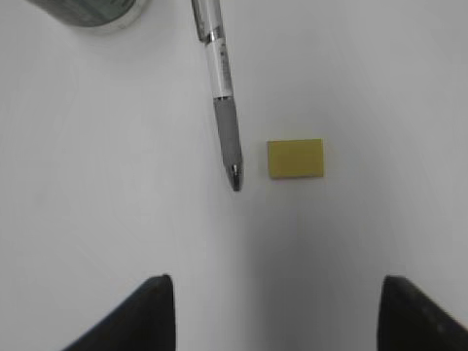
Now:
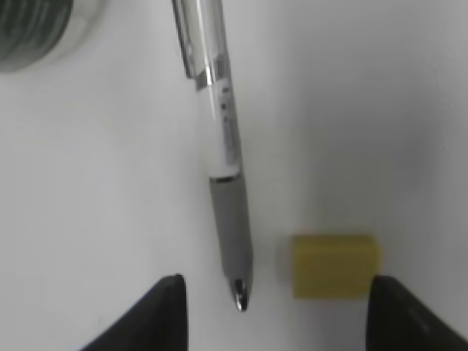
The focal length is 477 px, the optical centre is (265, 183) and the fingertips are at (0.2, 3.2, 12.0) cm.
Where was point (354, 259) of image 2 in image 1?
[309, 149]
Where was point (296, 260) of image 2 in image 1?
[272, 154]
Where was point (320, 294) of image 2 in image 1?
[289, 173]
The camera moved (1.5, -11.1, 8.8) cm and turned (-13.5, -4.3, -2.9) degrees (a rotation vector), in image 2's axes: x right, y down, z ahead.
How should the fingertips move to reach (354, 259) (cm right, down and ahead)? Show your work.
Match in image 1: (309, 149)
Lens distortion: small
Without the rotation = (309, 149) rotated by (13.5, 4.3, 2.9) degrees = (353, 34)
Parallax in y = 34 − 259 = -225 px
Pixels from centre = 34 − 183 = -149 px
Depth = (focal length × move down − pixels from centre × move ahead) ÷ parallax = (477 × (-11.1) − (-149) × 8.8) ÷ (-225) = (-5294.7 − (-1311.2)) ÷ (-225) = -3983.5 ÷ (-225) = 17.7 cm
Right of the camera = (x − centre x) × depth ÷ focal length = (354 − 265) × 17.7 ÷ 477 = 3.3 cm
Down from the camera = (y − centre y) × depth ÷ focal length = (259 − 183) × 17.7 ÷ 477 = 2.8 cm
From the fingertips = (right, down, depth) − fingertips = (3.3, 2.8, 17.7) − (0.2, 3.2, 12.0) = (3.1, -0.4, 5.7) cm
Is that point where the fingertips would close? no
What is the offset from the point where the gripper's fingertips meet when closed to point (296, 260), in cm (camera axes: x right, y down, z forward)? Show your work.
Match in image 1: (272, 154)
Lens distortion: small
Without the rotation = (272, 154) rotated by (13.5, 4.3, 2.9) degrees = (314, 38)
Parallax in y = 38 − 260 = -222 px
Pixels from centre = 38 − 183 = -145 px
Depth = (focal length × move down − pixels from centre × move ahead) ÷ parallax = (477 × (-11.1) − (-145) × 8.8) ÷ (-222) = (-5294.7 − (-1276)) ÷ (-222) = -4018.7 ÷ (-222) = 18.1 cm
Right of the camera = (x − centre x) × depth ÷ focal length = (296 − 265) × 18.1 ÷ 477 = 1.2 cm
Down from the camera = (y − centre y) × depth ÷ focal length = (260 − 183) × 18.1 ÷ 477 = 2.9 cm
From the fingertips = (right, down, depth) − fingertips = (1.2, 2.9, 18.1) − (0.2, 3.2, 12.0) = (1.0, -0.3, 6.1) cm
Is that point where the fingertips would close? no
